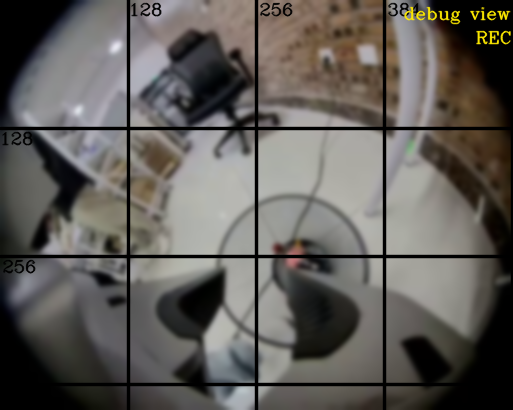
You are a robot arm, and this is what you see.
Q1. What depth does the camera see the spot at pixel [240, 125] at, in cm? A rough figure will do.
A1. 92

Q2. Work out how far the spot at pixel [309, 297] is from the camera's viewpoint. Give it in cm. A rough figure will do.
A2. 7

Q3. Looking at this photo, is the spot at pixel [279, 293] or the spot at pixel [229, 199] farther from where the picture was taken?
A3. spot at pixel [229, 199]

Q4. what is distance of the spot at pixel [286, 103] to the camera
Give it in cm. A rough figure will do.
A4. 100

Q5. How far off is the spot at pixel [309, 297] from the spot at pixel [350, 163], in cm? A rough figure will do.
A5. 61

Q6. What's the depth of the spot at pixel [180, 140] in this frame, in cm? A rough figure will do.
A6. 209

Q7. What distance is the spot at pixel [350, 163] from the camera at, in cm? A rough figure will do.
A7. 46

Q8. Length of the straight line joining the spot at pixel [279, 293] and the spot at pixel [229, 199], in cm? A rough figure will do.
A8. 56

